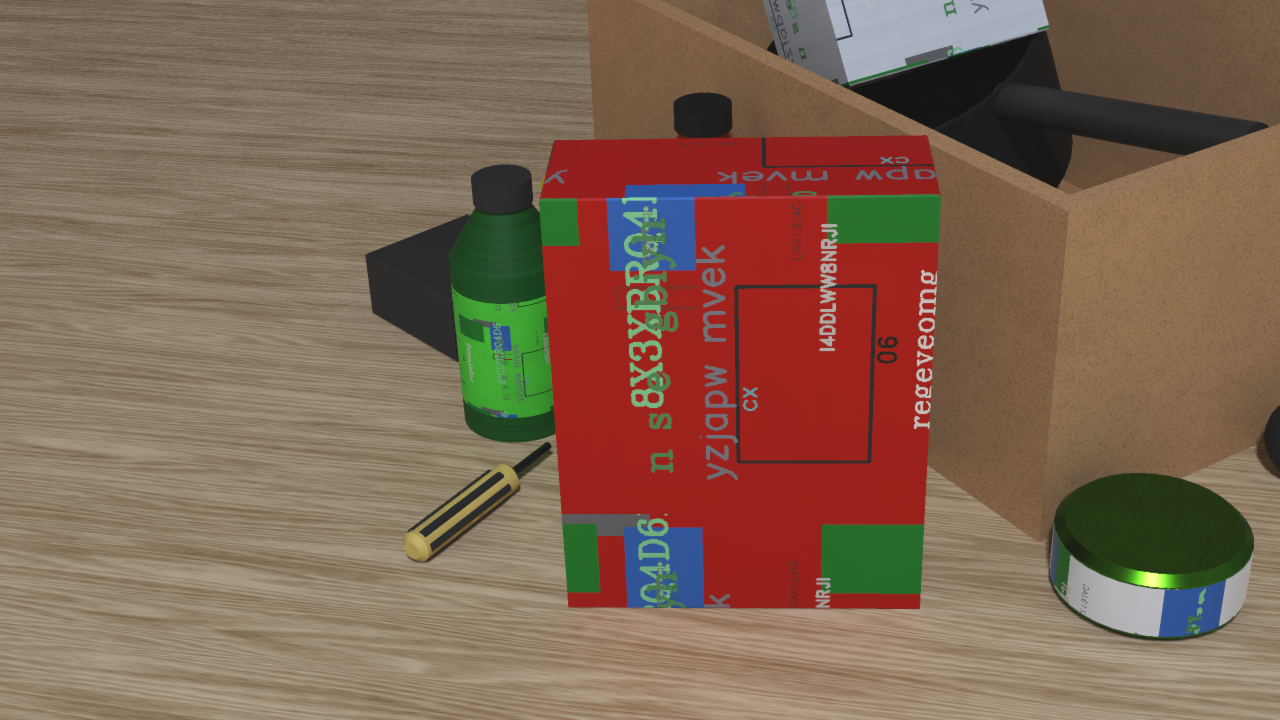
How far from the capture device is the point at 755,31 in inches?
43.74

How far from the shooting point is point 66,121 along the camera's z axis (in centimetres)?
133.4

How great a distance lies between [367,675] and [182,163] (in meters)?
0.60

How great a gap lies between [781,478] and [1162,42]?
459mm

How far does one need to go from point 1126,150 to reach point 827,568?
1.496 ft

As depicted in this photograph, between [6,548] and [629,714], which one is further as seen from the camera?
[6,548]

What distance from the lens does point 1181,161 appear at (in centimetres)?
78.4

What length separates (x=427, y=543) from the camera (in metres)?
0.83

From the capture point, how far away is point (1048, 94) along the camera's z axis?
0.94 m

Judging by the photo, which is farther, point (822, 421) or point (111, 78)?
point (111, 78)

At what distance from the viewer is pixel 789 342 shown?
0.72m

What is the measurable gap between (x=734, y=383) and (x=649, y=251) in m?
0.07

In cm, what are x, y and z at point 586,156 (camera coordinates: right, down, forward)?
(-2.2, -8.4, 73.4)

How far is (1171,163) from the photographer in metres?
0.78

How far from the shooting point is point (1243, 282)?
0.83 meters

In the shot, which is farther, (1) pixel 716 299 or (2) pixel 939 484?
(2) pixel 939 484

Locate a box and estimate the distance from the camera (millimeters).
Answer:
[742, 368], 732 millimeters

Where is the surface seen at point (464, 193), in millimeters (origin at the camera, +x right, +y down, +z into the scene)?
(-118, -112, 1194)

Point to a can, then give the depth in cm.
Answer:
(1151, 556), 75.9 cm
